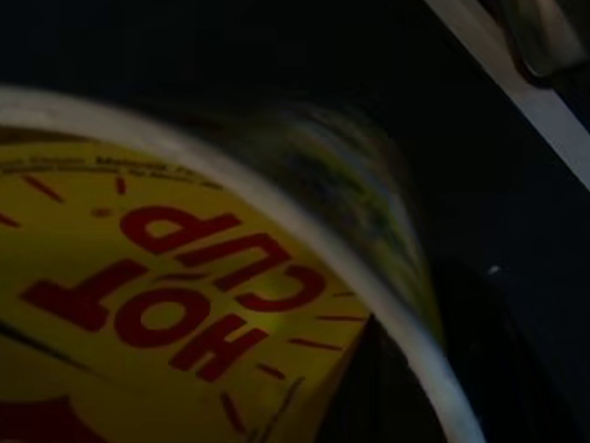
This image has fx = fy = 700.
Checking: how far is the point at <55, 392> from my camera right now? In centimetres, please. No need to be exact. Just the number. 10
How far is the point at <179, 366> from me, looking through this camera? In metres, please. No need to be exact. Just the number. 0.11
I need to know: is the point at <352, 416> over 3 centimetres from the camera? yes
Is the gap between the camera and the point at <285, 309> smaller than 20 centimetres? yes
